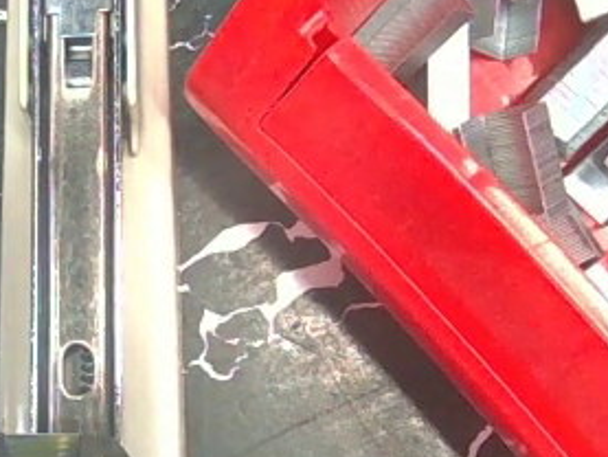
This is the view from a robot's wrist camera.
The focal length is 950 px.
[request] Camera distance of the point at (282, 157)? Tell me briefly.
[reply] From the lens, the point at (282, 157) is about 16.3 centimetres away.
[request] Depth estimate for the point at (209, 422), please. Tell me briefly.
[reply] The estimated depth of the point at (209, 422) from the camera is 18.6 centimetres.
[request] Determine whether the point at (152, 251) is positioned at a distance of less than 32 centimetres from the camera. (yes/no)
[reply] yes
